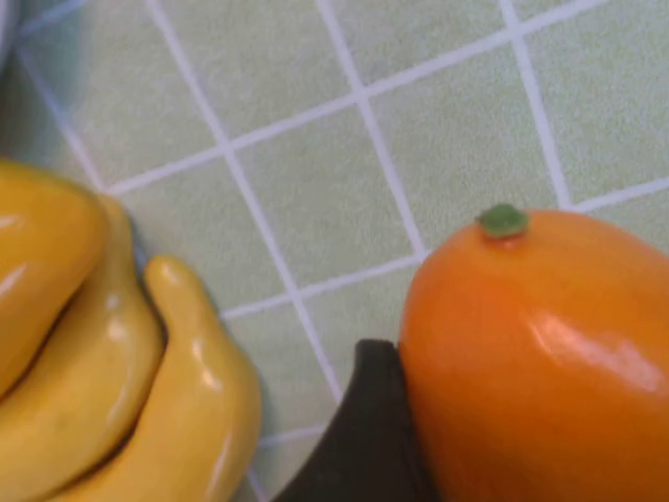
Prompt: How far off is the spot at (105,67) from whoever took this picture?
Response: 17.5 centimetres

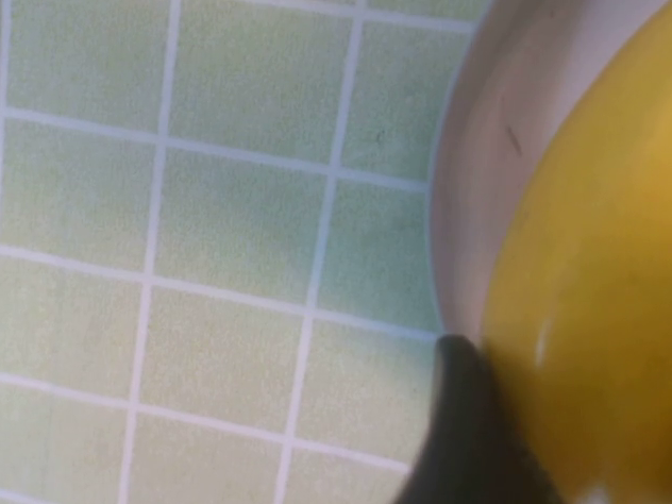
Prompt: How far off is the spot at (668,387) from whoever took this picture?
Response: 10.7 centimetres

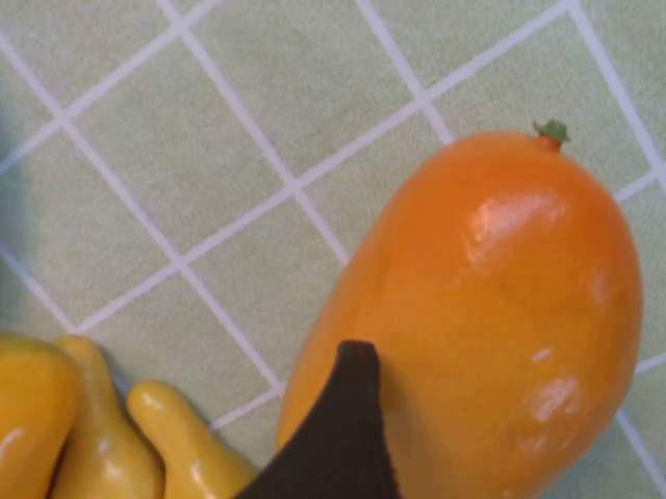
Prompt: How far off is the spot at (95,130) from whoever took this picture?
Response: 17.2 centimetres

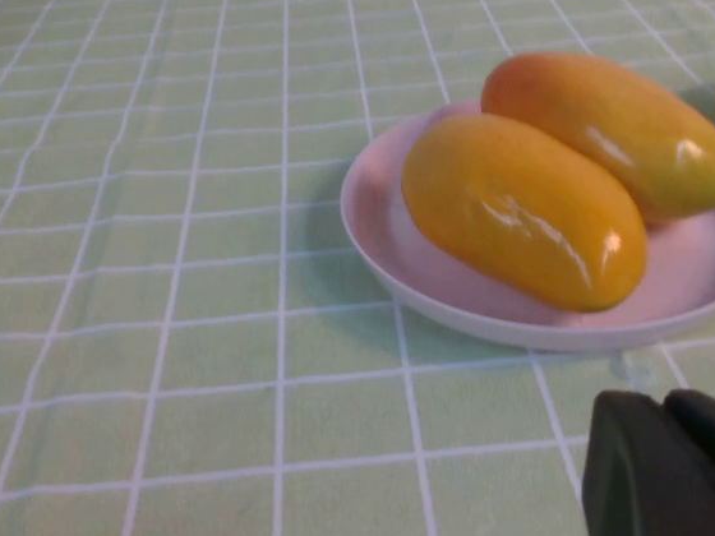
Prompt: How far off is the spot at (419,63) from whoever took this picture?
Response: 51.3 centimetres

